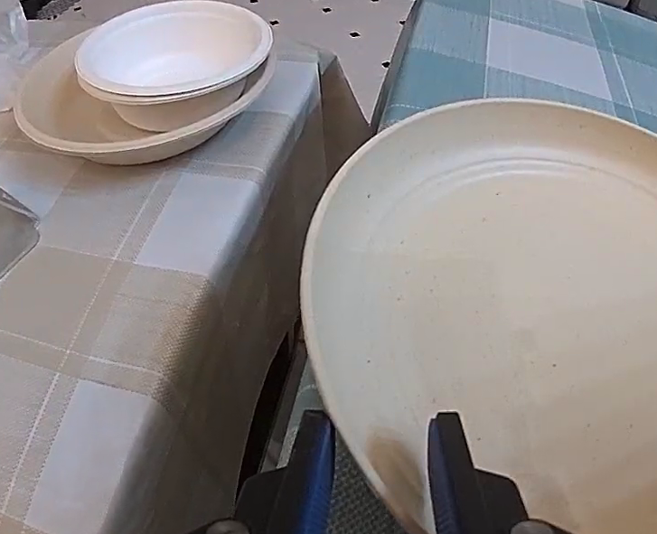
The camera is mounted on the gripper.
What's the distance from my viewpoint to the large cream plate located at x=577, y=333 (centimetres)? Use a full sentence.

The distance from the camera to the large cream plate located at x=577, y=333 is 18.8 centimetres.

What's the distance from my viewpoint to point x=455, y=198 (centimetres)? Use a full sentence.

The distance from the camera to point x=455, y=198 is 21.7 centimetres.

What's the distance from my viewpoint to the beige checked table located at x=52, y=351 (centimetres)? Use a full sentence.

The distance from the camera to the beige checked table located at x=52, y=351 is 26.8 centimetres.

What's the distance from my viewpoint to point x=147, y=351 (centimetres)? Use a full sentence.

The distance from the camera to point x=147, y=351 is 27.3 centimetres.

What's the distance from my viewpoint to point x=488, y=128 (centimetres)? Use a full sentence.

The distance from the camera to point x=488, y=128 is 22.7 centimetres.

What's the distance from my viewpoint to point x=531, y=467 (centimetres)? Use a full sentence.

The distance from the camera to point x=531, y=467 is 15.6 centimetres.

